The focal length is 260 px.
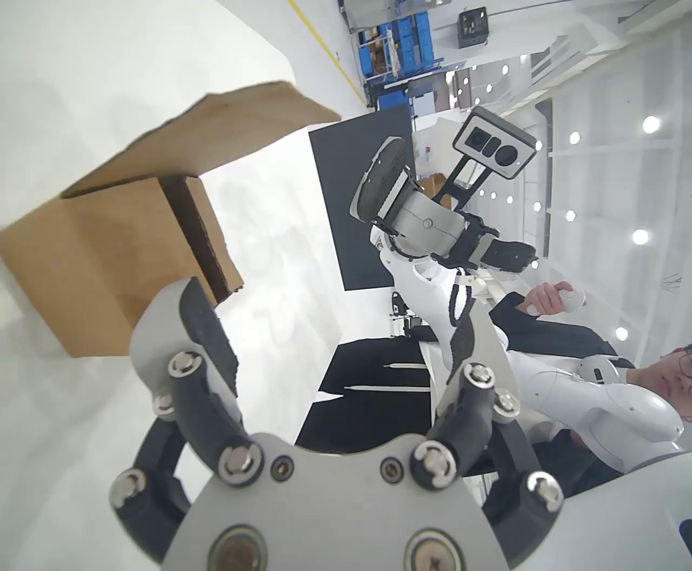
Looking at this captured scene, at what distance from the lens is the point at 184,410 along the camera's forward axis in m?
0.068

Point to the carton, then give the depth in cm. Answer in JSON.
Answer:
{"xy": [108, 243], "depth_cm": 11.4}

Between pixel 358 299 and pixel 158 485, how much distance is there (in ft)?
11.801

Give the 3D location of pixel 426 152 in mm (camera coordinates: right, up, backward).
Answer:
(380, 586, -1088)

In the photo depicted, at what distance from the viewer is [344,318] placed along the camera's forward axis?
66.4 cm

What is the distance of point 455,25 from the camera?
193.08 inches

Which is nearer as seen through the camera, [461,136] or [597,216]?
[461,136]

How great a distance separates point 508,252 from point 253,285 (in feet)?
0.905

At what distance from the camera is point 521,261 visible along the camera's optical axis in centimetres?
17.9

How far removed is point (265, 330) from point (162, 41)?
1.064ft

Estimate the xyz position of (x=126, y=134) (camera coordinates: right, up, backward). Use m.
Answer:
(-0.168, 0.123, -0.192)

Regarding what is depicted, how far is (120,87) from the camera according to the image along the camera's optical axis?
0.617ft

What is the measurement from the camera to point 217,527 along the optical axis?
4.7 cm

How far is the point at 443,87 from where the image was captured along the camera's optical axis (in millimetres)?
5881

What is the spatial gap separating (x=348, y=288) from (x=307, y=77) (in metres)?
2.369

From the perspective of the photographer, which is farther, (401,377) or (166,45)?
(401,377)

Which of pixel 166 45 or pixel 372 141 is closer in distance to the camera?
pixel 166 45

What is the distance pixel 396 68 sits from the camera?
17.728ft
